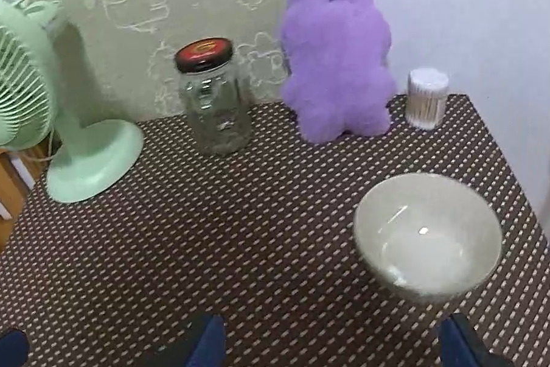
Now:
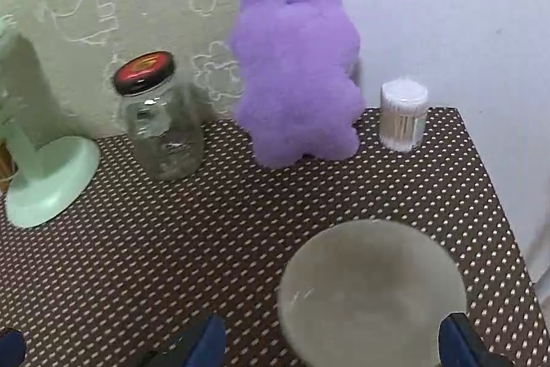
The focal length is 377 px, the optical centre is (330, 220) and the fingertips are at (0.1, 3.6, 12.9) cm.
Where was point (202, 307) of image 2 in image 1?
[250, 271]
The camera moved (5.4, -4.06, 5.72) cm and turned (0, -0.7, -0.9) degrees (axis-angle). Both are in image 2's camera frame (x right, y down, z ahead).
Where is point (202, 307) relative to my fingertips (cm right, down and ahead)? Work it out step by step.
Match in image 1: (250, 271)
Lens distortion: too large to triangulate
Depth ≈ 31.1 cm
Right of the camera ≈ -11.2 cm
Down from the camera ≈ 7.6 cm
From the fingertips = (right, down, depth) − fingertips = (-11.2, 7.6, 31.1) − (0.1, 3.6, 12.9) = (-11.3, 4.0, 18.2) cm
Is that point where the fingertips would close? no
